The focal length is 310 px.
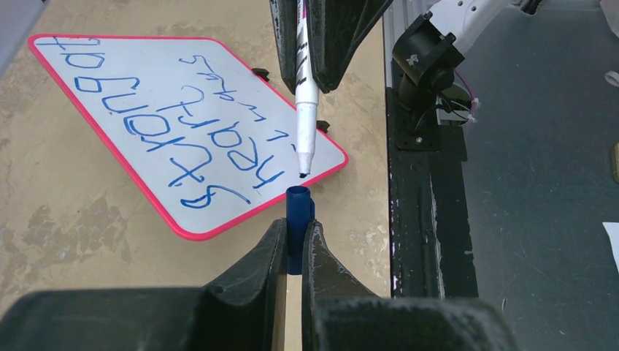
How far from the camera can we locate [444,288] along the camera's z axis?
41.2 cm

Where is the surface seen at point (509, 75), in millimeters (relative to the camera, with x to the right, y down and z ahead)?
(357, -187, 568)

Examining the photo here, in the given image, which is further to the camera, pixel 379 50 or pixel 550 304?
pixel 379 50

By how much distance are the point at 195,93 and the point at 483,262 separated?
456mm

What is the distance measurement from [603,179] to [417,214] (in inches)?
11.88

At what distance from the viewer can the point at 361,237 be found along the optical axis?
450 millimetres

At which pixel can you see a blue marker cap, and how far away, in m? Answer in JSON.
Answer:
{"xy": [299, 212], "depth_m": 0.135}

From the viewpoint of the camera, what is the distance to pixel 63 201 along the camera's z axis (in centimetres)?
46.9

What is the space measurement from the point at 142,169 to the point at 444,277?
1.271 ft

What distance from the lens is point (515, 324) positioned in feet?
1.29

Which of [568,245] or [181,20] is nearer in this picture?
[568,245]

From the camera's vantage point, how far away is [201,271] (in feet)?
1.40

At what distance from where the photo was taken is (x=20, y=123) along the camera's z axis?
0.53 metres

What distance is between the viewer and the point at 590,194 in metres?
0.47

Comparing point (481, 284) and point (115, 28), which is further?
point (115, 28)

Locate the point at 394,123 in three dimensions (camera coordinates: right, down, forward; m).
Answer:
(0.133, -0.091, 0.522)

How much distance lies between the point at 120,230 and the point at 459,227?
1.602 ft

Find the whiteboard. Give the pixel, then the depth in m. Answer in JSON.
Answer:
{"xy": [139, 55], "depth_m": 0.436}

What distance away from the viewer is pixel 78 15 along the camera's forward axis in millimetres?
639
